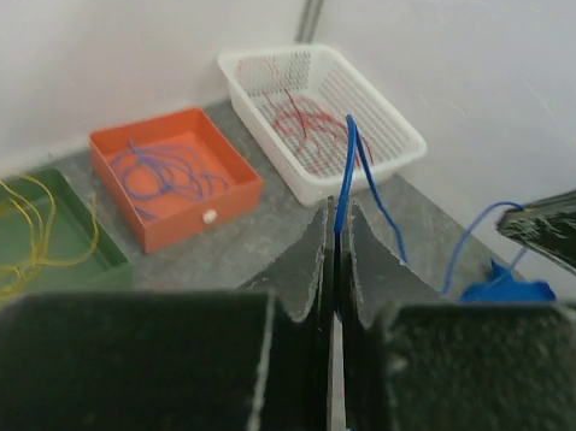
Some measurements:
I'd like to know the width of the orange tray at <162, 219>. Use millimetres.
191
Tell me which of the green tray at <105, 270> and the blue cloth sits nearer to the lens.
green tray
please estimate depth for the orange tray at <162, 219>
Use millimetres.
610
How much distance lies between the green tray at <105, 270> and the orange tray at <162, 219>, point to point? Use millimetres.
91
